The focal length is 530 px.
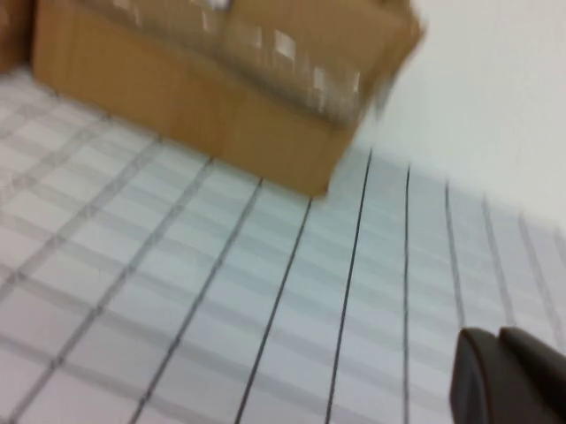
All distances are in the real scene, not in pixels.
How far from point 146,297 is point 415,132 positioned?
1.296 ft

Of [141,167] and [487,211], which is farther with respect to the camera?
[487,211]

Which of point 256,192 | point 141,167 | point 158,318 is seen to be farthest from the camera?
point 256,192

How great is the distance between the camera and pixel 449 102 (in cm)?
58.1

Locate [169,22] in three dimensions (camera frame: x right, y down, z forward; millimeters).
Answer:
(-83, -150, 402)

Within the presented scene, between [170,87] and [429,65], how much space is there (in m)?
0.281

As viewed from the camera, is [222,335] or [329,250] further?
[329,250]

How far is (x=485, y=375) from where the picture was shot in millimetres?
94

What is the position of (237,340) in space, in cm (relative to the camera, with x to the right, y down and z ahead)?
(-2.6, 7.0, 32.0)

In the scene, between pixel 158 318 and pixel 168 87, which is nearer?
pixel 158 318

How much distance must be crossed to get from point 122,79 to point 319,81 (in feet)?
0.546

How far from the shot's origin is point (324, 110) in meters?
0.419

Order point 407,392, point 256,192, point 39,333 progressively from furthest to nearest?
point 256,192 → point 407,392 → point 39,333

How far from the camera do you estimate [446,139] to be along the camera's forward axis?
0.604m

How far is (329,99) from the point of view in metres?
0.404

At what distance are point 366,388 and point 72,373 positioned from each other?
6.63 inches

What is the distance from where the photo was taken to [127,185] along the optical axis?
400 mm

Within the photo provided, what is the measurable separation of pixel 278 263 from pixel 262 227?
0.133 feet

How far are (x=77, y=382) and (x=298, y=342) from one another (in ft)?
0.435

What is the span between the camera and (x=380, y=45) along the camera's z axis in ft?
1.283

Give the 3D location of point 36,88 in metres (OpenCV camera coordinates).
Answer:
(-0.208, -0.116, 0.461)

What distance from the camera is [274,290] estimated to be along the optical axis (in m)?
0.368

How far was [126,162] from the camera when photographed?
0.422 meters
